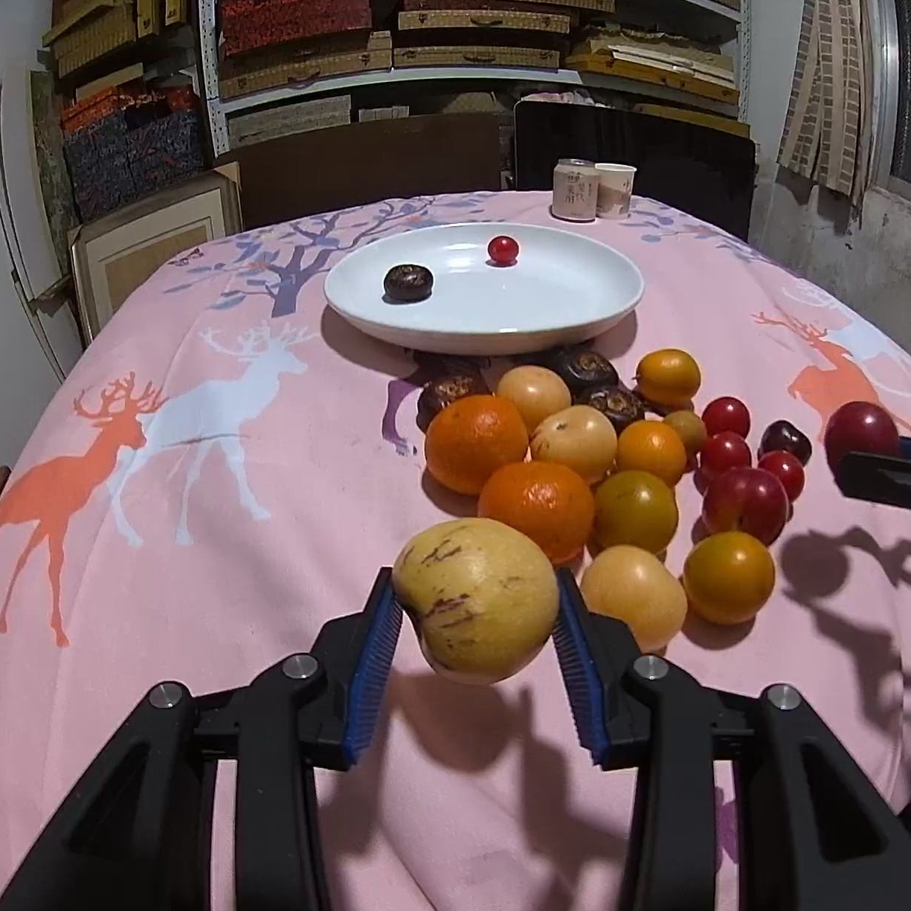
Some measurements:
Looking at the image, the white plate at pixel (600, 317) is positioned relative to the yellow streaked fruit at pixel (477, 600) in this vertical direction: up.
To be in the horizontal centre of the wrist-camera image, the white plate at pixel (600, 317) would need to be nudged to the left.
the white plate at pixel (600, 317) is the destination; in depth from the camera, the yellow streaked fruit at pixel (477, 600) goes farther
